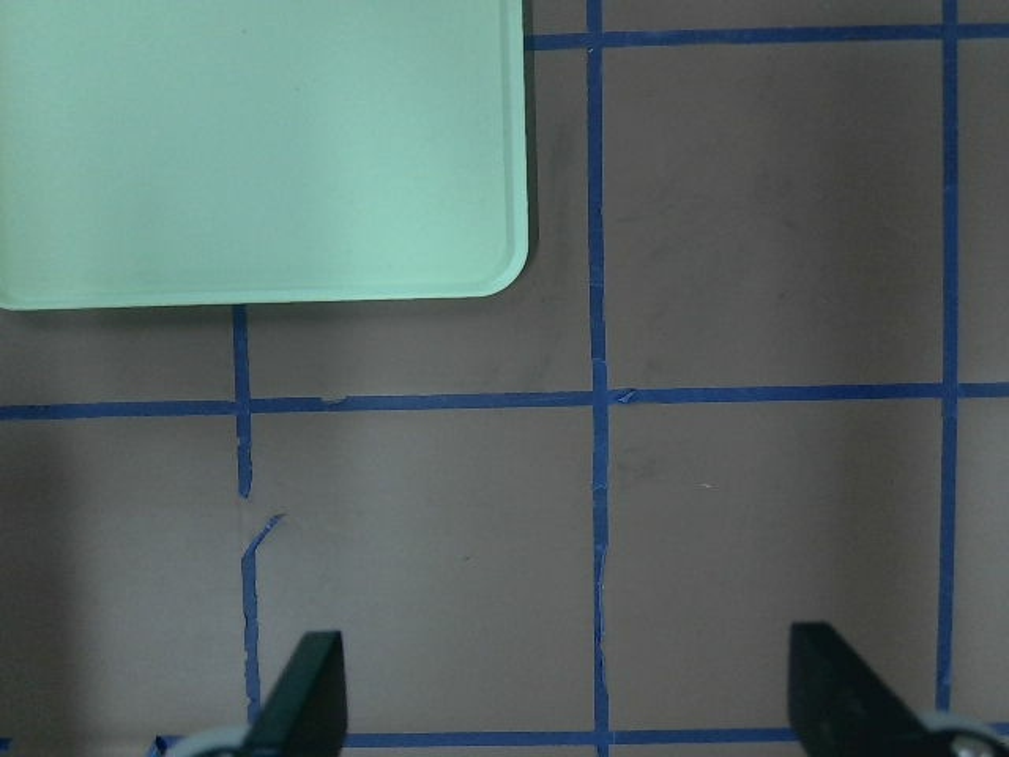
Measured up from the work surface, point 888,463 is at 0 mm.
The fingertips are 343 mm off the work surface.
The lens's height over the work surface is 499 mm.
